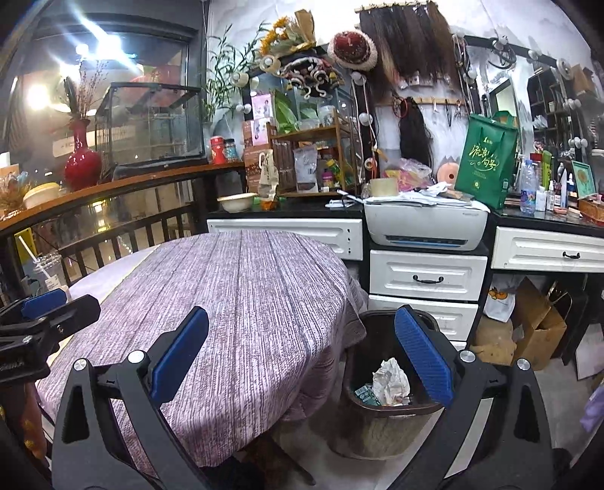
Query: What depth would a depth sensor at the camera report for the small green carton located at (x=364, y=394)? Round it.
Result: Approx. 52 cm.
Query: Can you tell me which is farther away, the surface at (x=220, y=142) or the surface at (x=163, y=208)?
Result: The surface at (x=163, y=208).
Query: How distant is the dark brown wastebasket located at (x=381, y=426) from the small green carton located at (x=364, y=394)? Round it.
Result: Approx. 23 cm.
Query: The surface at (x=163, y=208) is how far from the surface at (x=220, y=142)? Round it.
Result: Approx. 72 cm.
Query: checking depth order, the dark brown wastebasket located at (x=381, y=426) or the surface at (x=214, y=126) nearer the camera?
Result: The dark brown wastebasket located at (x=381, y=426).
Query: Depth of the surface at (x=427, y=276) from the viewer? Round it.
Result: Approx. 72 cm.
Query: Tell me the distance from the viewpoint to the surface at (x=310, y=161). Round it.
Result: Approx. 102 cm.
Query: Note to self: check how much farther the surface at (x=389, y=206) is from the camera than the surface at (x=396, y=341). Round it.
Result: Approx. 13 cm.
